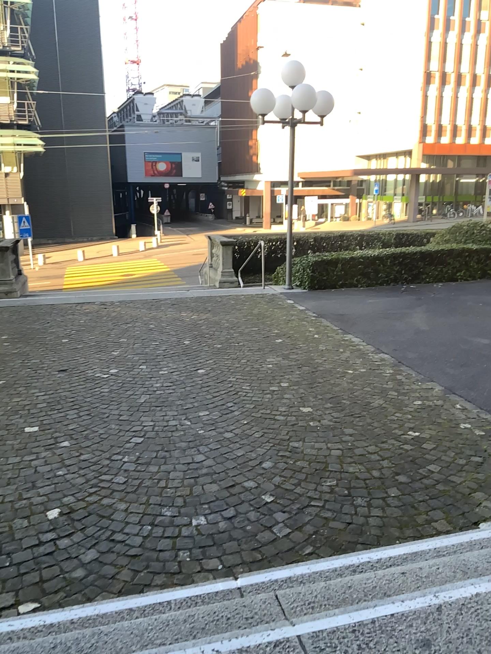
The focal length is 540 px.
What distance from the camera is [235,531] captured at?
10.5 feet

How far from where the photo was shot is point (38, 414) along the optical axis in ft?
15.6

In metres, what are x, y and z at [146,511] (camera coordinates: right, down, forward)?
(-0.61, 1.19, 3.37)

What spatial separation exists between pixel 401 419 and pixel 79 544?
286 centimetres

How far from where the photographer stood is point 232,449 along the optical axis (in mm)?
4176

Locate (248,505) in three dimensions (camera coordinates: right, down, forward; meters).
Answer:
(0.02, 1.18, 3.44)

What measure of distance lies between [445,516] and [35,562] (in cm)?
236

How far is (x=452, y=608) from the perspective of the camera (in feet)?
6.61

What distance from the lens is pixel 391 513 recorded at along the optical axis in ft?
11.0

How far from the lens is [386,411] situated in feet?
16.0

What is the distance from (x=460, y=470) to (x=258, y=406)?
6.01ft

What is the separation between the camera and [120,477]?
374cm

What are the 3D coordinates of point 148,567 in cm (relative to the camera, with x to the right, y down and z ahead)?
(-51, 130, 286)

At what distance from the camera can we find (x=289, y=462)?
3.99m

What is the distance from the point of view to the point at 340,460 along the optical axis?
4.02 metres
